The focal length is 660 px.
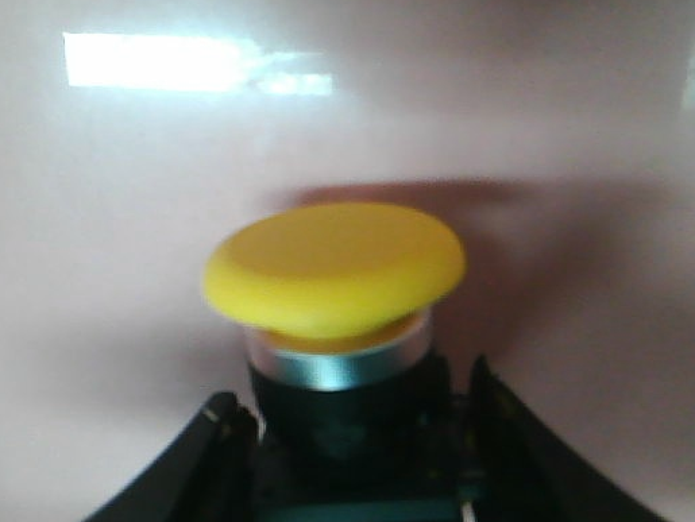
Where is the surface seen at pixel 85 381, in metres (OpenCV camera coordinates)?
(-0.054, 0.025, 0.138)

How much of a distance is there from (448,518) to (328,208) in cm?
5.0

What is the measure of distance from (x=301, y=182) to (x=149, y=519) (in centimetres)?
6.5

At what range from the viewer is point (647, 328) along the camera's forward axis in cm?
12.9

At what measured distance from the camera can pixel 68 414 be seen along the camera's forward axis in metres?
0.141

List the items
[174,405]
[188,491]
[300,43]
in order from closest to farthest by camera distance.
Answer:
[188,491]
[300,43]
[174,405]

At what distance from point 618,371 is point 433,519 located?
0.059m

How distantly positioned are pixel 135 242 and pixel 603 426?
0.329 ft

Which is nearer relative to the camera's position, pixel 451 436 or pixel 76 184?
pixel 451 436

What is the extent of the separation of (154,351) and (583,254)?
0.282 feet

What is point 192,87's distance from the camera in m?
0.116

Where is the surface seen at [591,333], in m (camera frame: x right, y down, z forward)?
(0.047, 0.014, 0.129)

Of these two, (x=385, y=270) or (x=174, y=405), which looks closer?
(x=385, y=270)

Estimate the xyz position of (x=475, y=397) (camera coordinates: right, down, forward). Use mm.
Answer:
(21, 22, 107)

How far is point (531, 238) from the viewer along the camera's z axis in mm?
123

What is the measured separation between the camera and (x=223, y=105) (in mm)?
117

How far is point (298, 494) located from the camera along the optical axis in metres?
0.094

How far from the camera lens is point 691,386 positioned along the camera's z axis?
133 millimetres

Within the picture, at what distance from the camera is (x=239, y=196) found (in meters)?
0.122

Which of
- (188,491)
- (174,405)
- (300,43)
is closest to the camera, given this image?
(188,491)

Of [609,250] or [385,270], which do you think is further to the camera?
[609,250]

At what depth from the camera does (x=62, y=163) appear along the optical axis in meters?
0.122

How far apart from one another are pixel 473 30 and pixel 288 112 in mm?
34
